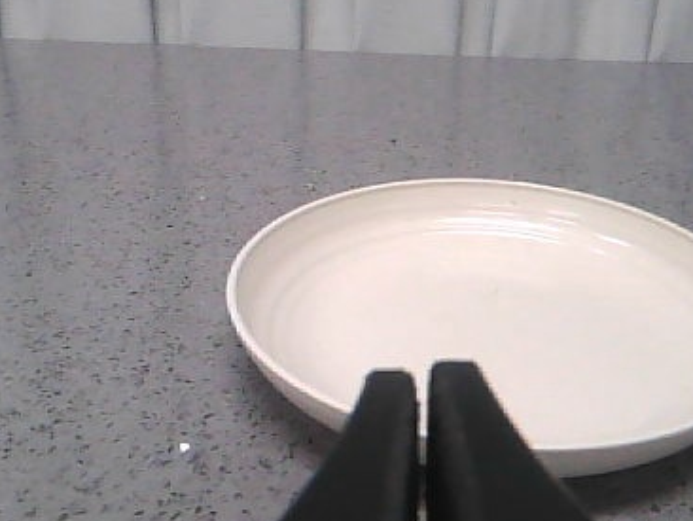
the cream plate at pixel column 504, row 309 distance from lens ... 14.8 inches
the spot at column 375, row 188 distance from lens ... 16.9 inches
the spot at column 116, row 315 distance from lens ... 15.3 inches
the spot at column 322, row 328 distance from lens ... 14.2 inches
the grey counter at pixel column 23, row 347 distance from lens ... 14.4 inches
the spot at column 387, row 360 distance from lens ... 13.5 inches
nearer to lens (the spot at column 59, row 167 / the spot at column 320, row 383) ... the spot at column 320, row 383
